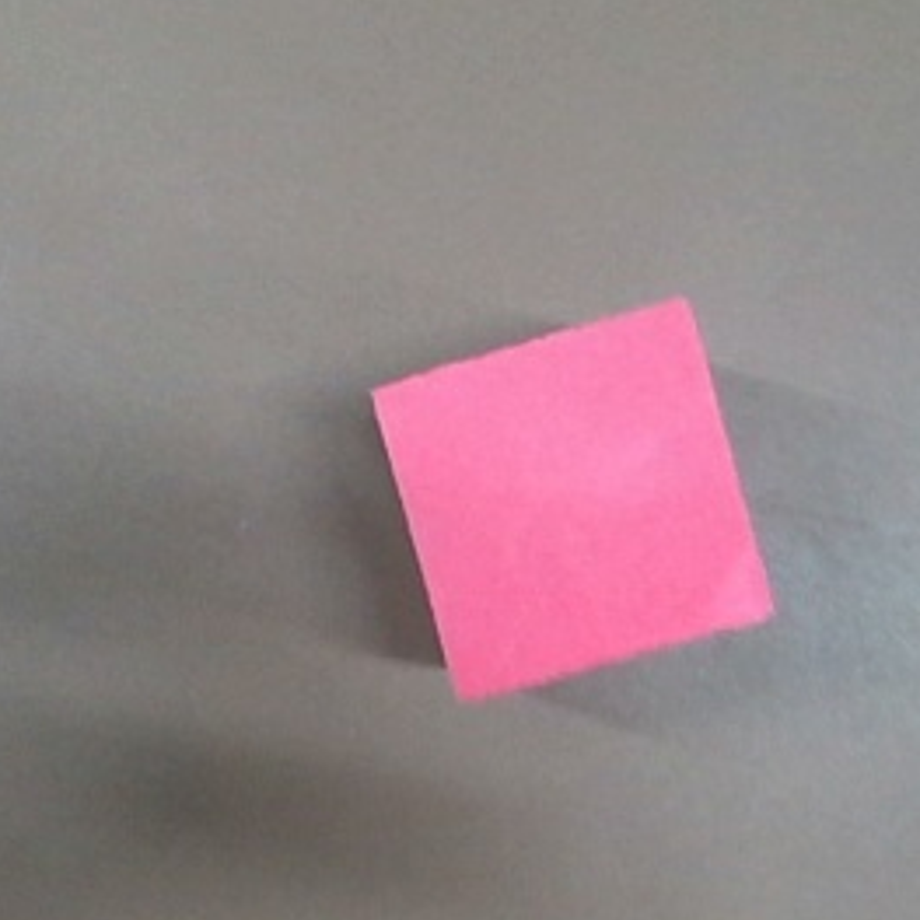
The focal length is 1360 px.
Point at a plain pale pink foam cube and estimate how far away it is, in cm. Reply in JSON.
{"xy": [564, 473], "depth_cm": 24.4}
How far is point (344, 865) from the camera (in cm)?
30.7
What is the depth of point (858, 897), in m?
0.302
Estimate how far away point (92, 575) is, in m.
0.309
